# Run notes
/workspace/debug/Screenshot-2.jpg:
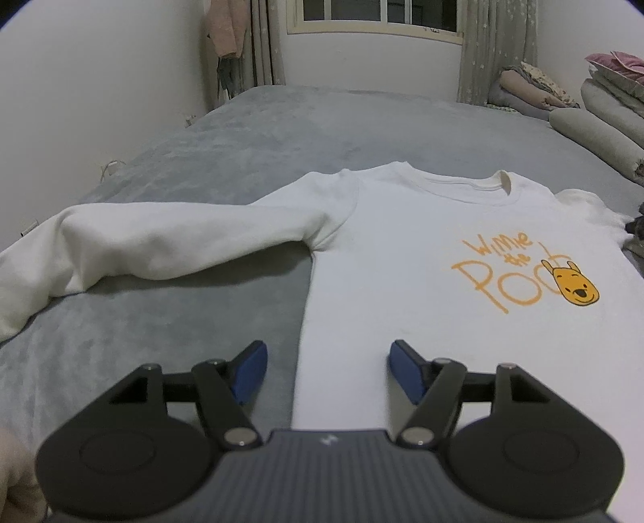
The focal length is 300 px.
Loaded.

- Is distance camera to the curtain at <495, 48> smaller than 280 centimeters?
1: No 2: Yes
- 2
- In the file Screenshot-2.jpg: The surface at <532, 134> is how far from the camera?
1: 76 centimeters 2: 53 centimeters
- 1
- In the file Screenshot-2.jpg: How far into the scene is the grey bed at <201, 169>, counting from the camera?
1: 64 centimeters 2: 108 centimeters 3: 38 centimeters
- 3
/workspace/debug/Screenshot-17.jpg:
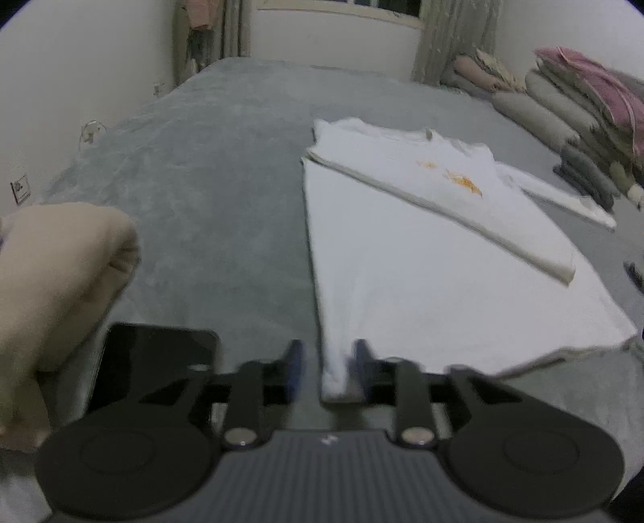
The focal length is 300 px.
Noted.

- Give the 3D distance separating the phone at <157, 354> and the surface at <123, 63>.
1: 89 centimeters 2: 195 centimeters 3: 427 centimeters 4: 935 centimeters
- 2
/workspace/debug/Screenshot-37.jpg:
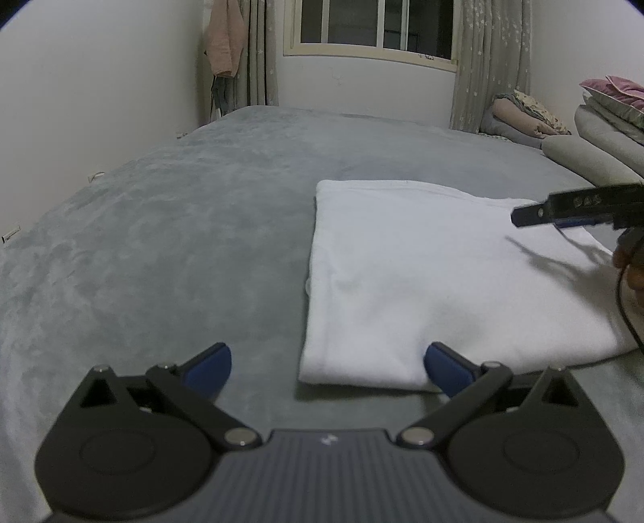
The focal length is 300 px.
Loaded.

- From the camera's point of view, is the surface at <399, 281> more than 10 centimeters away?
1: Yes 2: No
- 1
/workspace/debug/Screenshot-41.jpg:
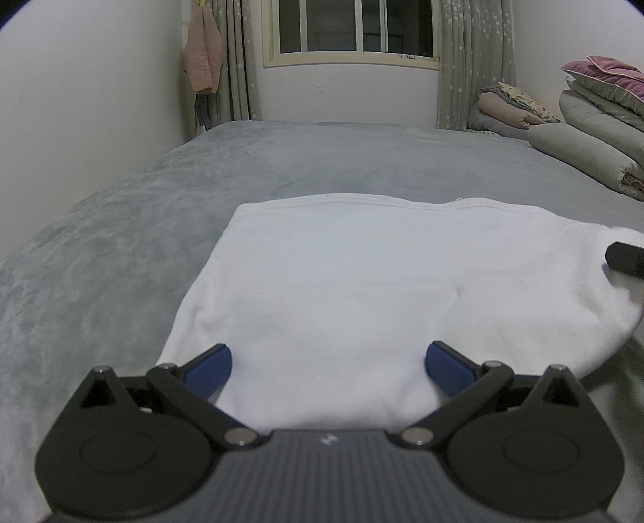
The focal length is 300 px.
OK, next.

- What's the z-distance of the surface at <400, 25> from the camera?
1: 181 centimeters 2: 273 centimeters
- 1
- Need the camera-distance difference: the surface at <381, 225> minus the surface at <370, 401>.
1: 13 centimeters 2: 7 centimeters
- 1
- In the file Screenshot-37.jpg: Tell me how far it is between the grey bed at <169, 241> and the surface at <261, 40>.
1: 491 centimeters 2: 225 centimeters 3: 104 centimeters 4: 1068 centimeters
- 2
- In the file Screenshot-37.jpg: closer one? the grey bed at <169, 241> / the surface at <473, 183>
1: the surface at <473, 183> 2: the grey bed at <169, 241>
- 2
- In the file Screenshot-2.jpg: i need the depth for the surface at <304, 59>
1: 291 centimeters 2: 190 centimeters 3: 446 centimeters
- 2
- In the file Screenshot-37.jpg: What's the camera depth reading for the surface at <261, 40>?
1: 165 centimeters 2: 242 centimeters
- 1
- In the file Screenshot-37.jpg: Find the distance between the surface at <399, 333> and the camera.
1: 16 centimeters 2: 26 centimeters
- 1
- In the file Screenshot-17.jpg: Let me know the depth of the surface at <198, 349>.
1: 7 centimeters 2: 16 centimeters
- 2
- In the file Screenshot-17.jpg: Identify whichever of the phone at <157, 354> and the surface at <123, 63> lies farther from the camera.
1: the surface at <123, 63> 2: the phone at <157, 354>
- 1
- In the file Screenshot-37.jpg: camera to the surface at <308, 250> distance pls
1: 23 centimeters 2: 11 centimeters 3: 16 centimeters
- 1
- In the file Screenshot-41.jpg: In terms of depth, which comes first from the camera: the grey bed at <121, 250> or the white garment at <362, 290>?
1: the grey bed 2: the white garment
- 2
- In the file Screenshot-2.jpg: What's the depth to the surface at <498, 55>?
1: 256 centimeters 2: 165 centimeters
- 2
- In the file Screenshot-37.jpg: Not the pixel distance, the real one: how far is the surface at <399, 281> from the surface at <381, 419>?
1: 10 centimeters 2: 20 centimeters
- 1
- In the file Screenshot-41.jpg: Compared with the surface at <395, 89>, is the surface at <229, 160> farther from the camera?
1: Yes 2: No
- 2
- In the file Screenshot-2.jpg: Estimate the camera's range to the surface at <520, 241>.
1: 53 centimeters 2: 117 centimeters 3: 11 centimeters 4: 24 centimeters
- 4
